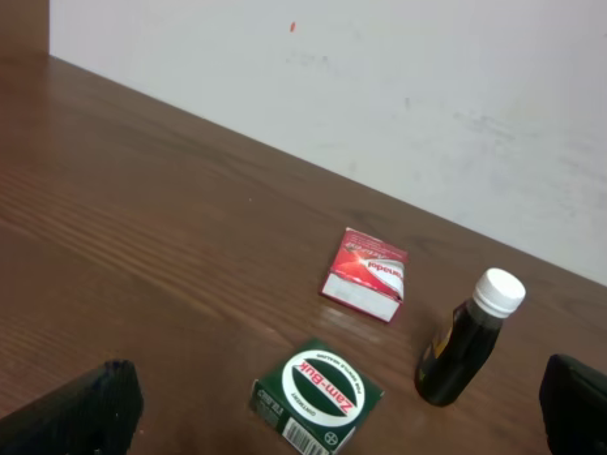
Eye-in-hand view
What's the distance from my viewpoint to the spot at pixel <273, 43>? 55.0 centimeters
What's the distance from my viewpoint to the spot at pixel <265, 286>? 37.3 centimeters
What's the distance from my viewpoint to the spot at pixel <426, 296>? 43.0 centimeters
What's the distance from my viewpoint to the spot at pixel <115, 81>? 64.5 centimeters
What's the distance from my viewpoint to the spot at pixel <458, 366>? 29.4 centimeters
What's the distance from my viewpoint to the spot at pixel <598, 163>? 50.2 centimeters
